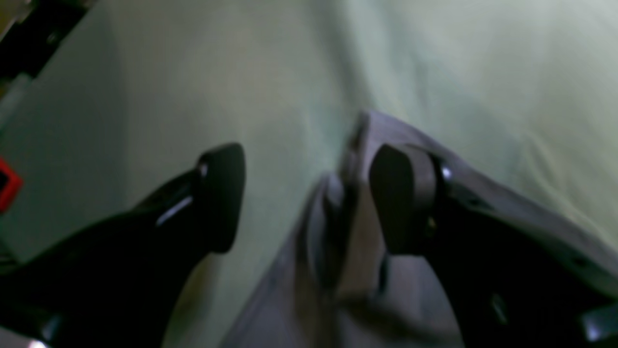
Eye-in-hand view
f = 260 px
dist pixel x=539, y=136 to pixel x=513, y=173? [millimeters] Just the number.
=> 37
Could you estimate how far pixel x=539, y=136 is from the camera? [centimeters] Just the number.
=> 18.8
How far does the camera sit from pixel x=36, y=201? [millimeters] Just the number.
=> 184
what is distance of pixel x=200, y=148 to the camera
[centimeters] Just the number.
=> 19.0
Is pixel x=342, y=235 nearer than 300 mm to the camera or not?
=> yep
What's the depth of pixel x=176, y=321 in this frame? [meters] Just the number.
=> 0.159
